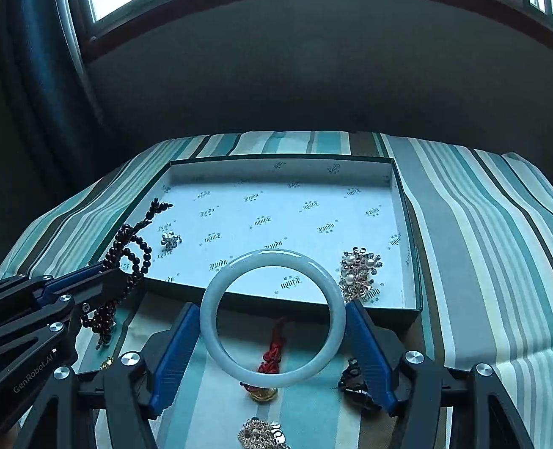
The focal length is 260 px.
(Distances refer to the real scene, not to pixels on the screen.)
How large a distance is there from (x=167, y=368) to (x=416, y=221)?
0.927ft

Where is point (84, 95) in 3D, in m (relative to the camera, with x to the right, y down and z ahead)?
(-0.657, -0.461, 0.635)

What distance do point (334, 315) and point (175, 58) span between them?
0.814 metres

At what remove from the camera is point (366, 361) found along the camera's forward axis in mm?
83

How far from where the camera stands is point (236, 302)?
0.652 ft

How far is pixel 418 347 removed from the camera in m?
0.165

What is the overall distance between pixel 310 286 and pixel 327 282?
10.9 centimetres

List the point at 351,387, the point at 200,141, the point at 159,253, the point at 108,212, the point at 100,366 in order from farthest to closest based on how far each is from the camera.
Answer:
1. the point at 200,141
2. the point at 108,212
3. the point at 159,253
4. the point at 100,366
5. the point at 351,387

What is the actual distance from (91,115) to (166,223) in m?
0.739

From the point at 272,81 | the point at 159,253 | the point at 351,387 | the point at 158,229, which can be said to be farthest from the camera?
the point at 272,81

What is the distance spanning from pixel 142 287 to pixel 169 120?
723mm

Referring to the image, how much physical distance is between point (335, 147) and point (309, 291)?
0.973 ft

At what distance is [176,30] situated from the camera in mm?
556

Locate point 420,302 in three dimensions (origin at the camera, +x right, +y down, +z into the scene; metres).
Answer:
(0.104, 0.054, 0.160)

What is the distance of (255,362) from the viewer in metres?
0.180

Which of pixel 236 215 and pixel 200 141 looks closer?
pixel 236 215

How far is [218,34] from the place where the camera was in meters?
0.563

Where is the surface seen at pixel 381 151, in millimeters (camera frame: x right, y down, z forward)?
(183, -129, 418)

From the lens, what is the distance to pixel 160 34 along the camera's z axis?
1.850 feet

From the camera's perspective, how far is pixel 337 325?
10.9 centimetres

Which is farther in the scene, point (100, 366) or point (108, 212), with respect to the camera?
point (108, 212)

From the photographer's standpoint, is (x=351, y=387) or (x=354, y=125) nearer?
(x=351, y=387)

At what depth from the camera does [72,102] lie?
0.595 metres
